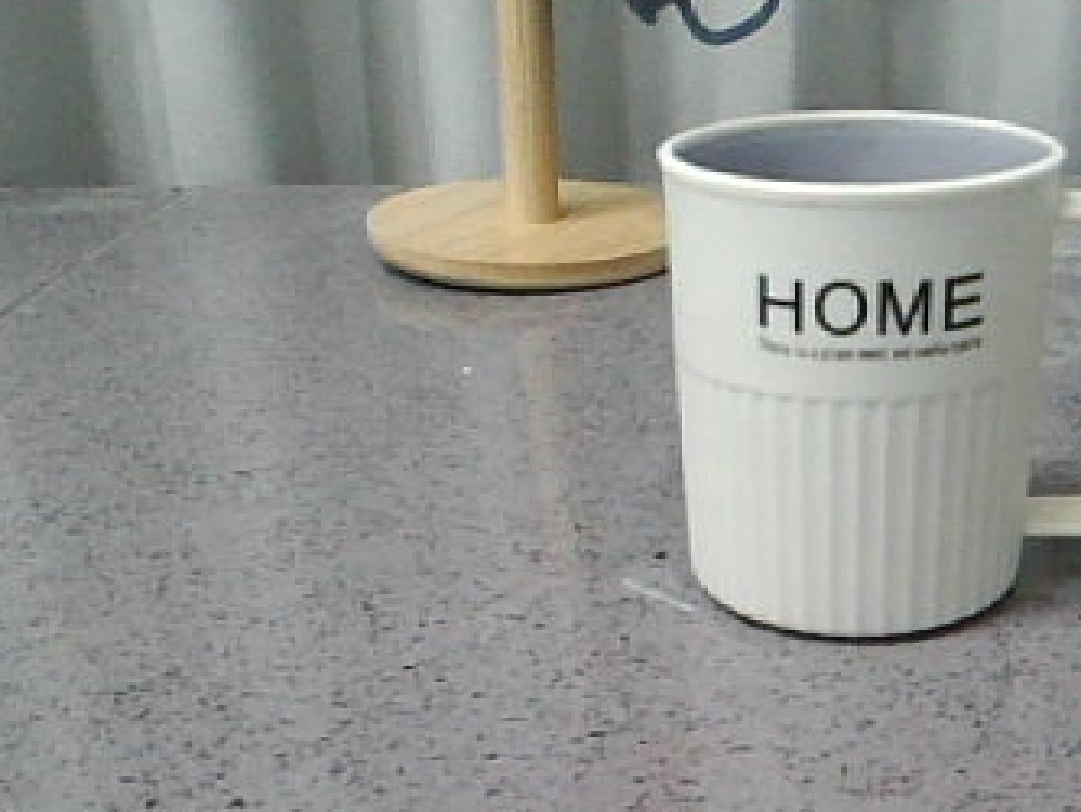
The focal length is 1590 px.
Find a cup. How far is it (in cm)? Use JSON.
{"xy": [858, 251], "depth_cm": 29.8}
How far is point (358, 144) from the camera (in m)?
0.769
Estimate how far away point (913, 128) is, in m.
0.362
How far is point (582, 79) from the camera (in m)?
0.745
